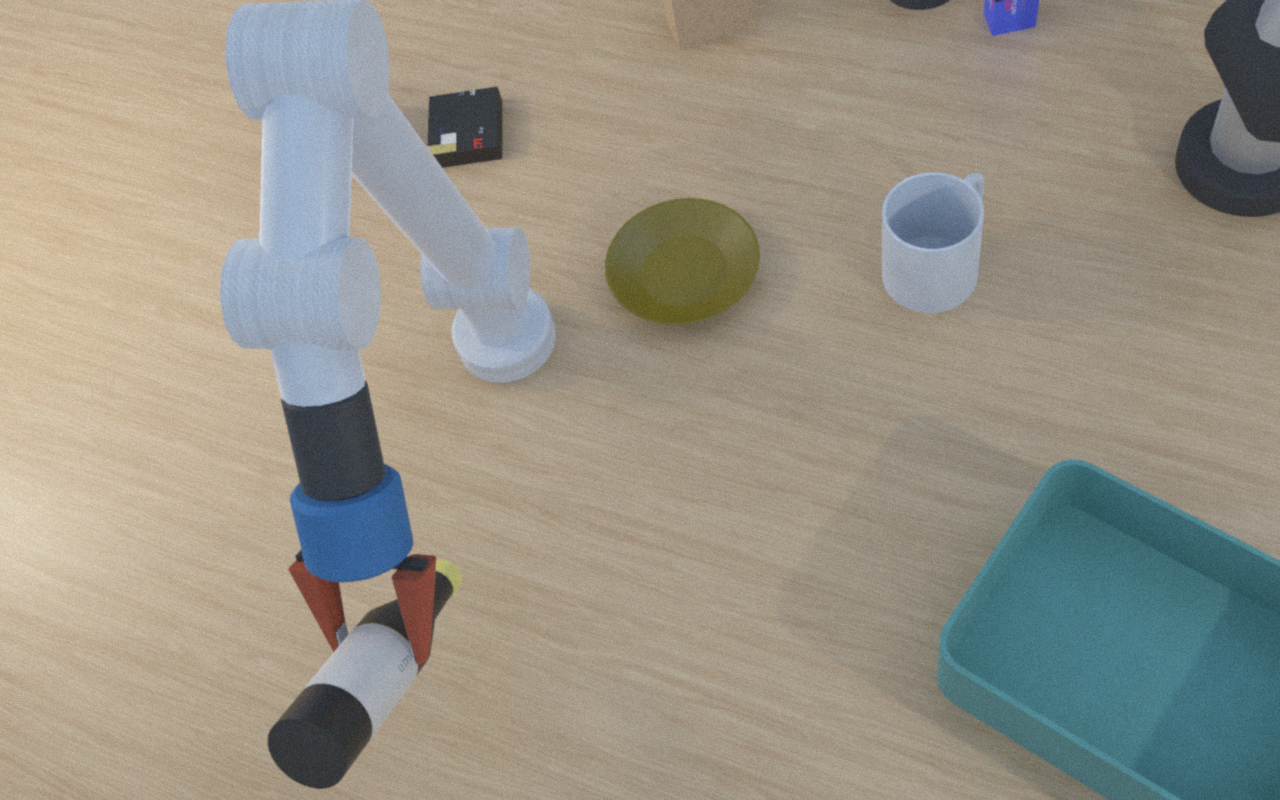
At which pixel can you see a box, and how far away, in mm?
(466, 127), 1493 mm

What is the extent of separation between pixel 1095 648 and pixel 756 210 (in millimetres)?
549

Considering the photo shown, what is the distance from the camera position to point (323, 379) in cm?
92.0

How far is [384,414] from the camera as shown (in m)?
1.348

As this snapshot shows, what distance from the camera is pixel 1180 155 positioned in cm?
132.8

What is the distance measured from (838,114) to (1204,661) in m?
0.666

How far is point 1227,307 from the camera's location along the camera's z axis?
1.267 metres

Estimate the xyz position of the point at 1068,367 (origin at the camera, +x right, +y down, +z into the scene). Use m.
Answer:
(0.393, -0.030, 1.260)

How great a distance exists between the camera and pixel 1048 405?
1.244 m

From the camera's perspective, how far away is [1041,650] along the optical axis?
1.128 meters

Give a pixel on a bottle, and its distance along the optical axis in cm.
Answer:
[352,693], 96.6 cm

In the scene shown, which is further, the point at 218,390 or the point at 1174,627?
the point at 218,390

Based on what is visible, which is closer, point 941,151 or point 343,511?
point 343,511

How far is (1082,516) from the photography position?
3.877 ft

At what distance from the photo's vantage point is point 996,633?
1.141 metres

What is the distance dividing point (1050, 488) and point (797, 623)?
24.1 centimetres

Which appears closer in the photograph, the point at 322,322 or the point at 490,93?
the point at 322,322

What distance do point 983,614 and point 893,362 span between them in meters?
0.261

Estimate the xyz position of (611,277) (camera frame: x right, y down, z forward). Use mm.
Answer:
(-28, -122, 1365)
